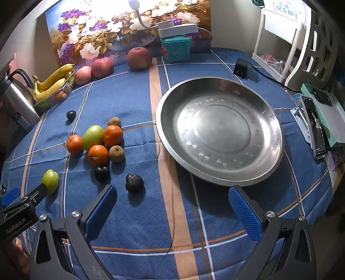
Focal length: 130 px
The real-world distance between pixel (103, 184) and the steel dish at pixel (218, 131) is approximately 22 centimeters.
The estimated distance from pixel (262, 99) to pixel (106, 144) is 32 centimeters.
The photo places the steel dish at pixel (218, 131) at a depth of 22 centimeters.
